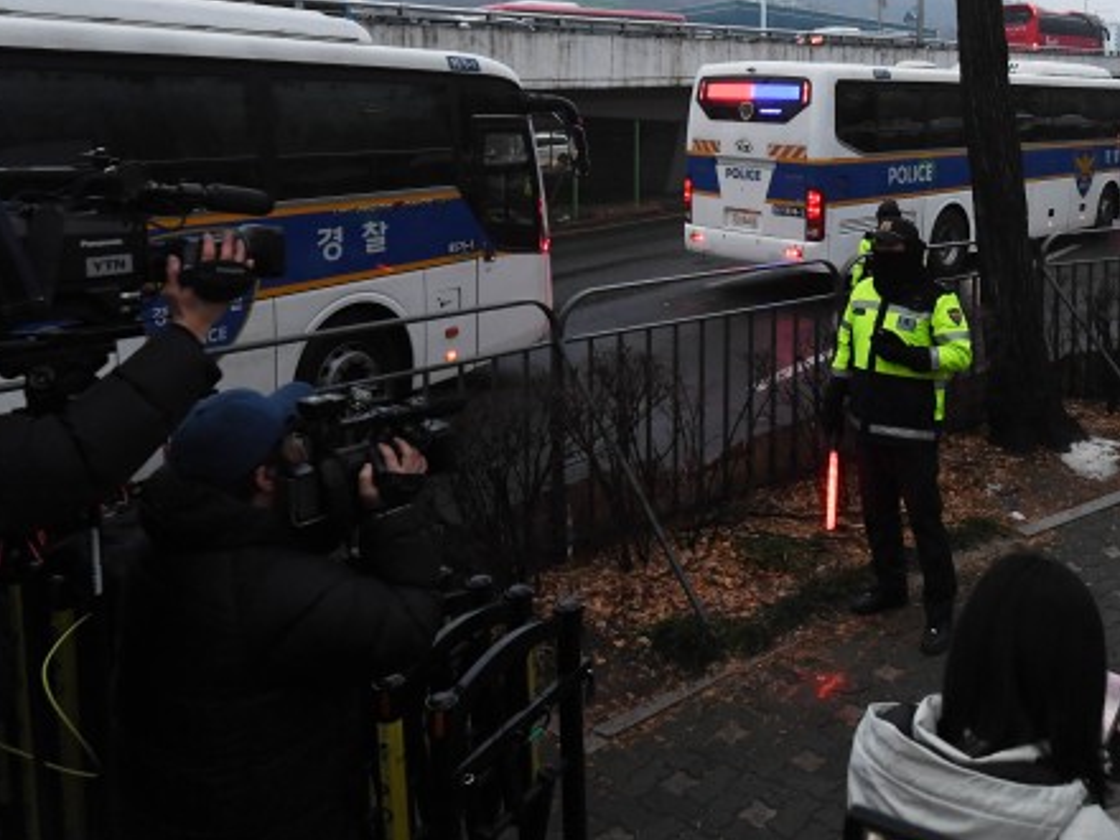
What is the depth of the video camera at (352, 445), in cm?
277.3
